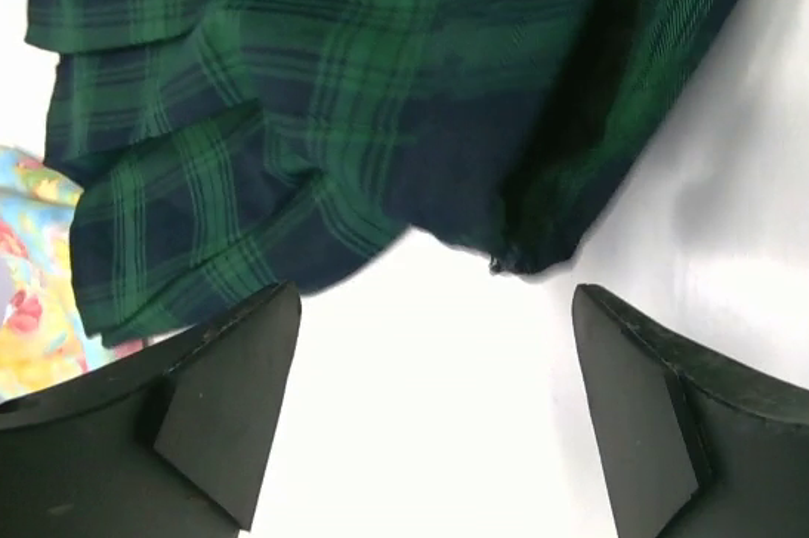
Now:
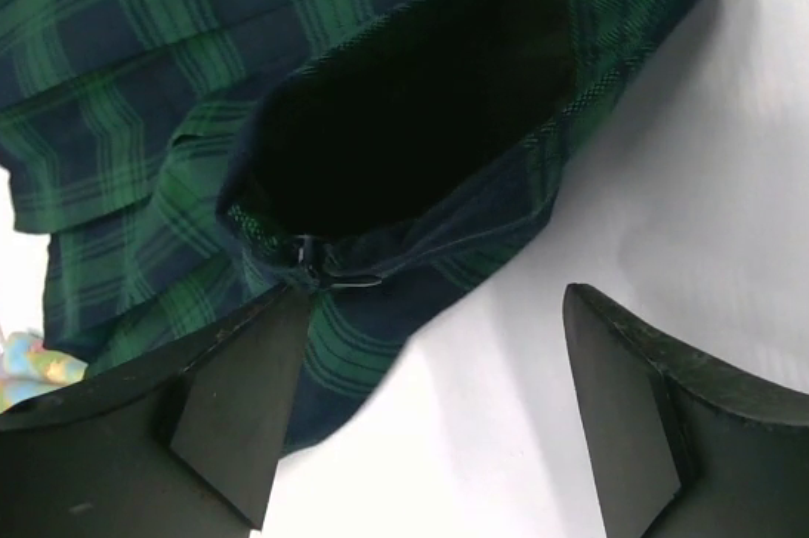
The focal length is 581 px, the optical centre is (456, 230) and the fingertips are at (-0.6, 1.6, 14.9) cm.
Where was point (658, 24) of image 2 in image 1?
out of view
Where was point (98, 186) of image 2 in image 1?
[126, 15]
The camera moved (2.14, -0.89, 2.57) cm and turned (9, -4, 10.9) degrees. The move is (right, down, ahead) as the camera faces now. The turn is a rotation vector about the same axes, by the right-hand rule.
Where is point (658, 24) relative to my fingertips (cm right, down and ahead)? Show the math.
Same point in image 1: out of view, so can't triangulate
Depth by eye ~ 13.6 cm
Right of the camera = (x - centre x) * depth / focal length = (658 - 456) * 13.6 / 581 = 4.7 cm
Down from the camera = (y - centre y) * depth / focal length = (24 - 230) * 13.6 / 581 = -4.8 cm
Offset = (right, down, depth) - fingertips = (4.7, -4.8, 13.6) - (-0.6, 1.6, 14.9) = (5.3, -6.4, -1.3) cm
Would closing now pinch that exact spot? no
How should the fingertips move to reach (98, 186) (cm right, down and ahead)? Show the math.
Same point in image 1: (126, 15)
Lens distortion: small
Corrected for the turn = (126, 15) rotated by (-9, 4, -10.9) degrees = (164, 176)
Shift in x = 164 - 98 = 66 px
Pixels from centre = 164 - 456 = -292 px
Depth = (focal length * move right - pixels from centre * move ahead) / shift = (581 * 2.14 - (-292) * 2.57) / 66 = (1243.34 - (-750.44)) / 66 = 1993.78 / 66 = 30.2 cm
Right of the camera ~ -18.9 cm
Down from the camera ~ -2.3 cm
Offset = (right, down, depth) - fingertips = (-18.9, -2.3, 30.2) - (-0.6, 1.6, 14.9) = (-18.3, -3.9, 15.3) cm
Would closing now pinch that exact spot? no
